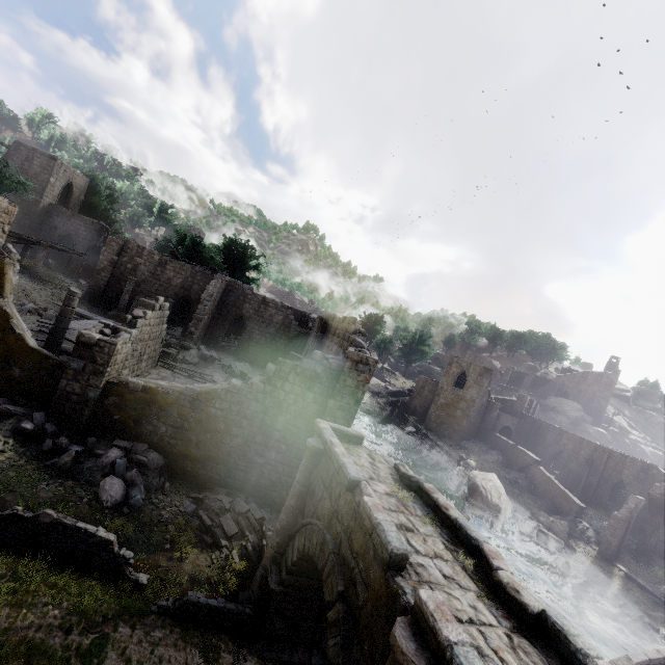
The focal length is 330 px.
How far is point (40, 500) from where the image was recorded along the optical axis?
937 cm

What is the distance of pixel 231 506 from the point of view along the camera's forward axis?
41.4 feet

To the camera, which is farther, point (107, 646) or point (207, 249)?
point (207, 249)

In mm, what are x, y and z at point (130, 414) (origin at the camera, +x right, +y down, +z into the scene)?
(-7826, 3158, 12875)

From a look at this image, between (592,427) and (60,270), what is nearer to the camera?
(60,270)

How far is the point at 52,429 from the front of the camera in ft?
38.1

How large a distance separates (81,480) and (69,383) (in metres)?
3.60

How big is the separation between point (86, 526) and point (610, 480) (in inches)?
1995

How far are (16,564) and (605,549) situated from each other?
1510 inches

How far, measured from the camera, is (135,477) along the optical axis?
11.4 m

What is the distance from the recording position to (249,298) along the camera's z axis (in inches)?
1280

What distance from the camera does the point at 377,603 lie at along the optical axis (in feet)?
16.2

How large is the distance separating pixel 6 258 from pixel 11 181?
2452 centimetres

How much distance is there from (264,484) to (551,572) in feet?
82.7

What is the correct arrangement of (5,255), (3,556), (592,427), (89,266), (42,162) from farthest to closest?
(592,427), (89,266), (42,162), (5,255), (3,556)

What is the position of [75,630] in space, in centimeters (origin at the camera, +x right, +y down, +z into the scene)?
(-524, 607, 678)

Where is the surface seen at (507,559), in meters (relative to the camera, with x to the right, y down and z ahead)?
(13.54, 17.56, 25.72)

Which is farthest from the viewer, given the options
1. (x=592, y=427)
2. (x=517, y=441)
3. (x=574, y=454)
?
(x=592, y=427)

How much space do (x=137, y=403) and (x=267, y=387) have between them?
498 cm

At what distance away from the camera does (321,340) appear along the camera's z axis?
23375mm

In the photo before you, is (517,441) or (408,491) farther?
(517,441)

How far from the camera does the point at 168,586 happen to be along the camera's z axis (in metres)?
8.92

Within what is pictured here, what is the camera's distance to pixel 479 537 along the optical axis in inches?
252
